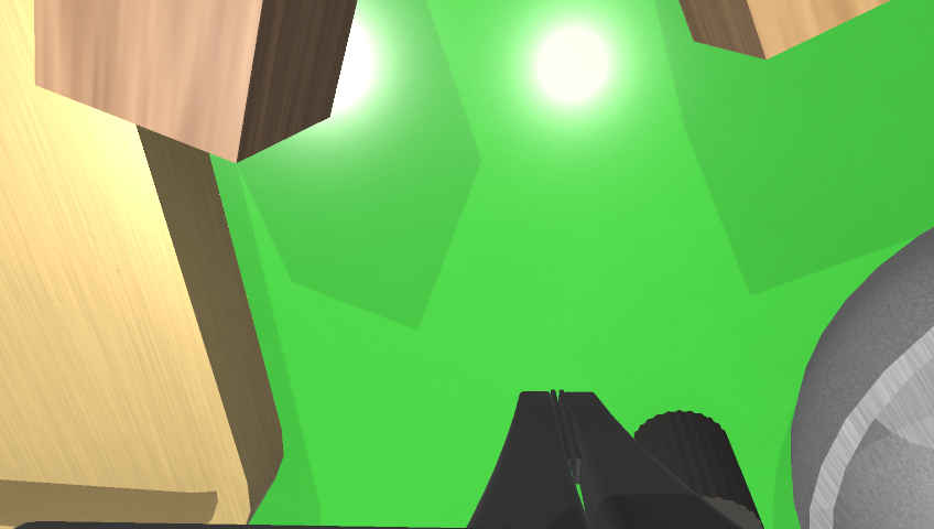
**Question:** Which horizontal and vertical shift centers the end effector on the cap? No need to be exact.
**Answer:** I'd say 3 centimetres right and 2 centimetres down.

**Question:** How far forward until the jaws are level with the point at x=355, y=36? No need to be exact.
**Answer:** 2 centimetres in the pointing direction.

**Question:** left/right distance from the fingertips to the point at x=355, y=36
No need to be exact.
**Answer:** I'd say 4 centimetres left.

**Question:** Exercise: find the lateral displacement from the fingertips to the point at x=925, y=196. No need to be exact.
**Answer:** Maybe 6 centimetres right.

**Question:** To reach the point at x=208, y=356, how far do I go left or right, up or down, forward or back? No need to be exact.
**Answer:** 7 centimetres left, 0 centimetres up and 1 centimetre forward.

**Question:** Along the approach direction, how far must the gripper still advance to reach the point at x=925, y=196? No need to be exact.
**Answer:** Estimated 1 centimetre.

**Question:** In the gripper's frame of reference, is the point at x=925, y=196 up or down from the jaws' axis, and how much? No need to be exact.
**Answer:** 4 centimetres up in the tool frame.

